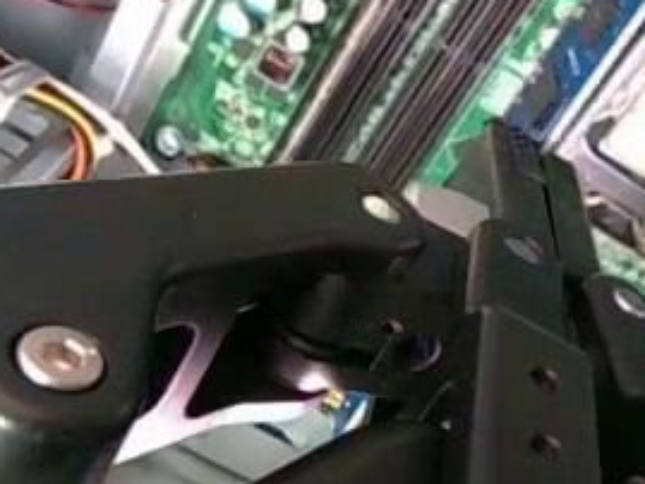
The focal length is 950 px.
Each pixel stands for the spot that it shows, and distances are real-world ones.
[request] Please estimate how far the point at column 523, row 276 lies from the point at column 605, row 99.
[reply] 134 mm
[request] Range to the point at column 605, row 99?
[reply] 236 mm
[request] How much distance separates the camera from the point at column 346, row 315?
[reply] 114 mm
[request] What's the depth of the point at column 169, row 367 in this frame?
[reply] 102 mm
[request] How far is the point at column 169, row 367 from the point at column 605, row 10?
[reply] 123 mm
[request] what depth is the point at column 605, row 10 at
[reply] 183 mm
[request] how far the point at column 346, row 315 from the point at column 231, row 324
[reply] 14 mm
